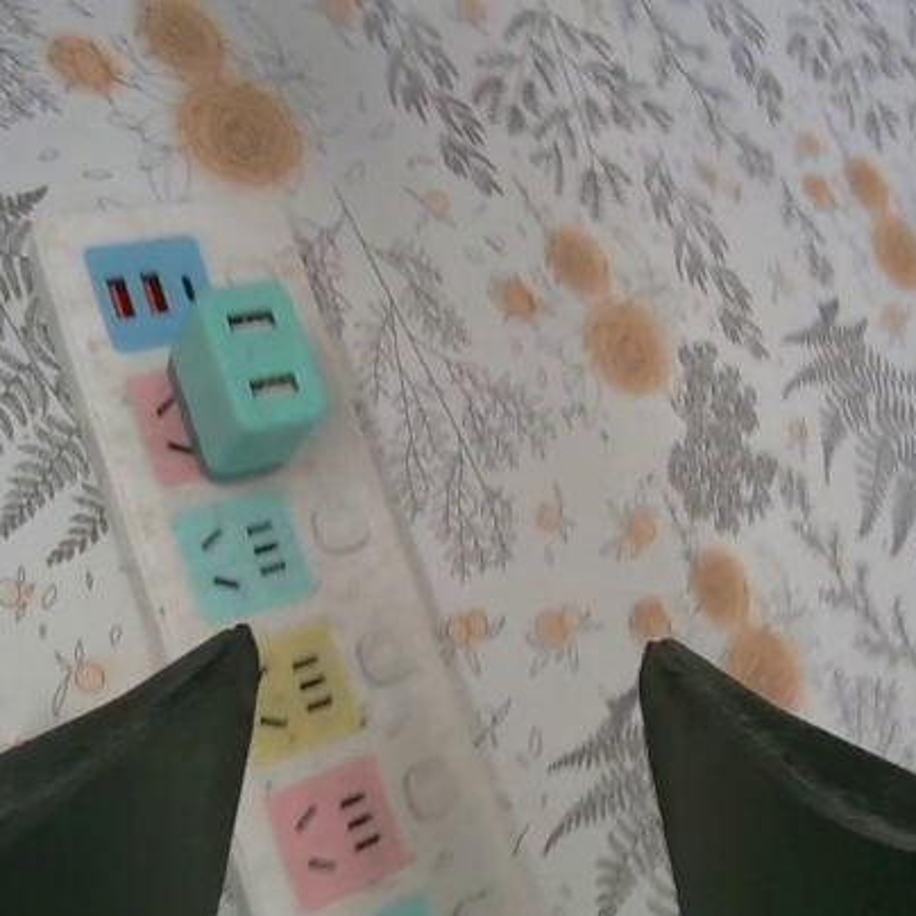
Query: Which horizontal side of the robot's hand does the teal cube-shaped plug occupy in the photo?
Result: Left.
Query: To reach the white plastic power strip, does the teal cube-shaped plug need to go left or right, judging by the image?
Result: Right.
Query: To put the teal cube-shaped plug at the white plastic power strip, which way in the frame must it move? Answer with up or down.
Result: Down.
